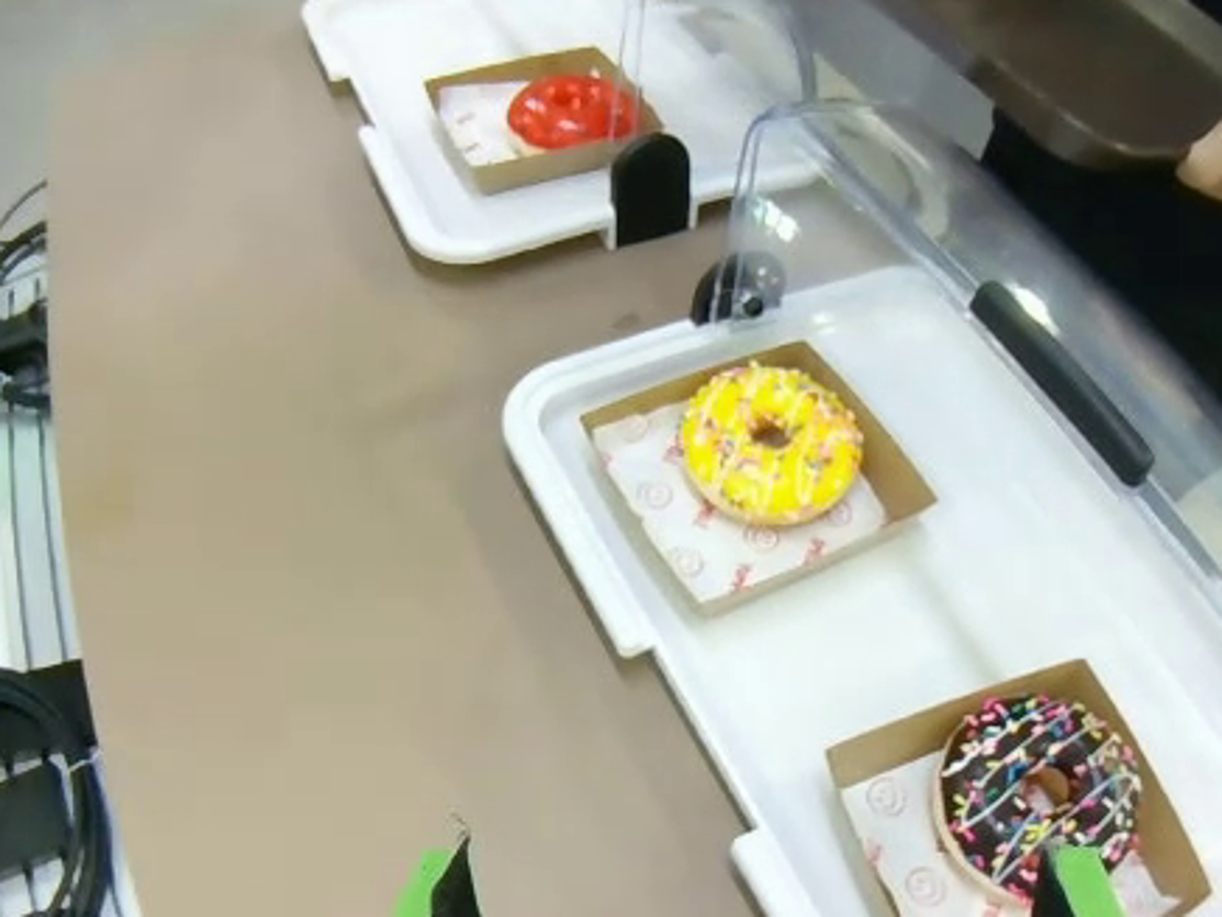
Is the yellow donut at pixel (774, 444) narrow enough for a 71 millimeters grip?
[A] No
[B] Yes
A
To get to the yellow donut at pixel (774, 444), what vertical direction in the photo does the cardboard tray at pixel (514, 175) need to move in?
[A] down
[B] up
A
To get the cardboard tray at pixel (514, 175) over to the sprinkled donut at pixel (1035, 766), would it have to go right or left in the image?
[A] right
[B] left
A
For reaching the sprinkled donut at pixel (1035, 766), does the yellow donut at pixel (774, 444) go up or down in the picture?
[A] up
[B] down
B
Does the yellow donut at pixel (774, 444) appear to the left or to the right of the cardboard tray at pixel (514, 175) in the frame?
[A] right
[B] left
A
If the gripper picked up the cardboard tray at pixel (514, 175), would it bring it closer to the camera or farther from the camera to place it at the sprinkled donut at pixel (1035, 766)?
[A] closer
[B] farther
A
